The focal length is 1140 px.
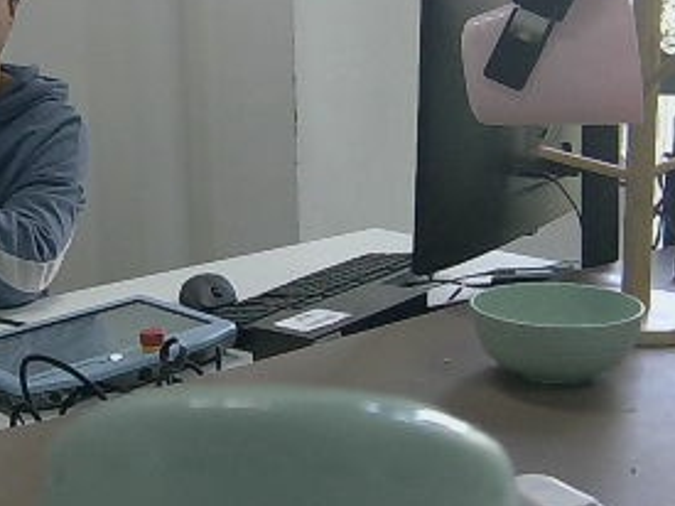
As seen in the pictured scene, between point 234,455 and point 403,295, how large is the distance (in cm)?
118.2

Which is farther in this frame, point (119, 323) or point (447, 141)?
point (119, 323)

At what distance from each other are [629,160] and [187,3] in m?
1.786

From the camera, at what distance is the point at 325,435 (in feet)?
0.535

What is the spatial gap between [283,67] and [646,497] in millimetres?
1905

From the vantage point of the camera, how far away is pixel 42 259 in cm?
148.2

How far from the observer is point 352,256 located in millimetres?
1797

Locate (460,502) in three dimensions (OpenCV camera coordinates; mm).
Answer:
(17, 35, 167)

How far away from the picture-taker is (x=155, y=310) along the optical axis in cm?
142.3

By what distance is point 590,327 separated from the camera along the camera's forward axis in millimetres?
892

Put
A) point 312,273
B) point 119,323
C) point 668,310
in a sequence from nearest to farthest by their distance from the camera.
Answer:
point 668,310
point 119,323
point 312,273

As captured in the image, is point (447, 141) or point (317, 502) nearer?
point (317, 502)

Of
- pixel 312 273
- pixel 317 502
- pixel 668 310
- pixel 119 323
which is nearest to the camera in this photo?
pixel 317 502

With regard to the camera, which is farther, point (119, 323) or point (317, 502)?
point (119, 323)

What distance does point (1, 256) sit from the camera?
1.427 m

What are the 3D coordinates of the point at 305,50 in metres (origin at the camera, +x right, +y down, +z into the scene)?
(-0.071, -0.447, 2.536)

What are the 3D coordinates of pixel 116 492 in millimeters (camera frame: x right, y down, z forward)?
(-32, 35, 162)

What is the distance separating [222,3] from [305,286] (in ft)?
4.025

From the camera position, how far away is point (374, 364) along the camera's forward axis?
98.9 cm

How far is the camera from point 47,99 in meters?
1.567

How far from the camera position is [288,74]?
2.527m

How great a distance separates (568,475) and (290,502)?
0.635 metres

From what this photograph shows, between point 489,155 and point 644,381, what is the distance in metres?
0.366
